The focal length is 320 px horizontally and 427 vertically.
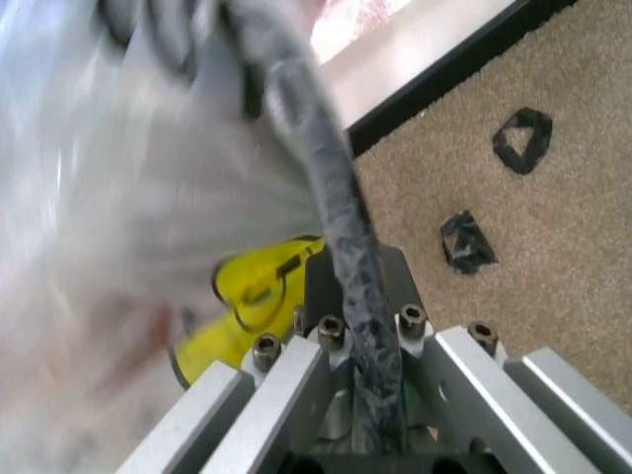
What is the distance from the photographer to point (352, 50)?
0.389 metres

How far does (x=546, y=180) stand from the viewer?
372 millimetres

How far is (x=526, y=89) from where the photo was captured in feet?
1.344

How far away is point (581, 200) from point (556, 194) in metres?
0.023

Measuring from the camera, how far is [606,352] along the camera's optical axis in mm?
307

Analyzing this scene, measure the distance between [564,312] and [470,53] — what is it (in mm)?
271

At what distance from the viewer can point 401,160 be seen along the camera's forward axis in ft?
1.598

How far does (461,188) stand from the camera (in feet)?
1.399

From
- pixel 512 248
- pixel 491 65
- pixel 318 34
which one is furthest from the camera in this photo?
pixel 491 65

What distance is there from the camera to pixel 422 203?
0.452 metres

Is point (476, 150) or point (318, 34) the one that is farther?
point (476, 150)

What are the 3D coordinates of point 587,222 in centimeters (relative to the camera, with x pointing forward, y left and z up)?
(34.1, -29.4, 1.4)

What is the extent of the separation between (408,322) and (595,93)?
43.1 cm

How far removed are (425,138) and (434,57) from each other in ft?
0.275

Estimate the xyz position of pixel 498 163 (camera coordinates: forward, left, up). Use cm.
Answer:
(40.8, -23.7, 7.4)

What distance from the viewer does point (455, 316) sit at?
39.1 cm

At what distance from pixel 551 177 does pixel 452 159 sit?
0.379ft

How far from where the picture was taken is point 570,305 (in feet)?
1.086

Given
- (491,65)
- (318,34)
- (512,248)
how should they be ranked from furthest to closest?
(491,65), (512,248), (318,34)

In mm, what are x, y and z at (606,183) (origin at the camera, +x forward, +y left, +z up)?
(340, -314, 46)

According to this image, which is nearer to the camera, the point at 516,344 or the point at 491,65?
the point at 516,344

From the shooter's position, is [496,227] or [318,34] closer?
[318,34]

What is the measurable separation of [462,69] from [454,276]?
22.1 cm
